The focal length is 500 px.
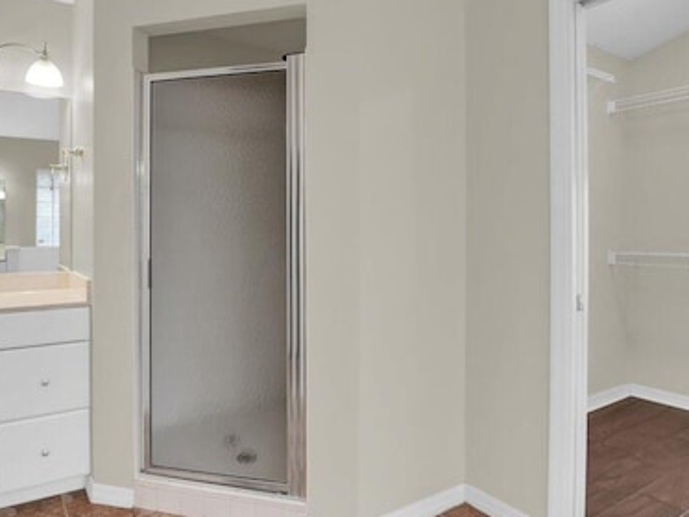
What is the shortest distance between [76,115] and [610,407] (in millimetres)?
3938

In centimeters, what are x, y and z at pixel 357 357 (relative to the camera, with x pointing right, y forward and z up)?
(3, 198, -38)

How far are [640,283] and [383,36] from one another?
2.96m

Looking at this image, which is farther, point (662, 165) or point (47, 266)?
point (662, 165)

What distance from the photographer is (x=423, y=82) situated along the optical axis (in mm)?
2126

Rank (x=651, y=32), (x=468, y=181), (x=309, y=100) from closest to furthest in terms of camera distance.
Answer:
(x=309, y=100), (x=468, y=181), (x=651, y=32)

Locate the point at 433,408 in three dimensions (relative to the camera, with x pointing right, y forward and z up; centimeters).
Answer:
(36, 226, -64)

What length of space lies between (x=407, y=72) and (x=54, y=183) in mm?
1953

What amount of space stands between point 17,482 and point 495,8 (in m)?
2.87

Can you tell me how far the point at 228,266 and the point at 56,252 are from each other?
1.11 meters

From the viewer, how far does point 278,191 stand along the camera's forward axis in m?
2.11

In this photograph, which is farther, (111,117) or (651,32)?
(651,32)

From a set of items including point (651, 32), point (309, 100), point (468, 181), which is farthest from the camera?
point (651, 32)

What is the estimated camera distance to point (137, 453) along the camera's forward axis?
2.16 meters

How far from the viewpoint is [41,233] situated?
252 centimetres

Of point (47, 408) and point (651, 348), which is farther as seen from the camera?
point (651, 348)

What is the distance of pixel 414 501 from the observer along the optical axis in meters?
2.21

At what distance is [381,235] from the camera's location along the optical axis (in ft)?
6.60

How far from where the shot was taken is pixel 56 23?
8.12ft

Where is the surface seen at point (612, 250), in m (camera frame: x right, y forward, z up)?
(1.86, 3.87, 0.08)

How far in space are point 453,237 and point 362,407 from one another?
2.74ft

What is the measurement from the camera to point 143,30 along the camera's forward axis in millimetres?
2069

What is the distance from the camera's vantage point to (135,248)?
6.91 ft
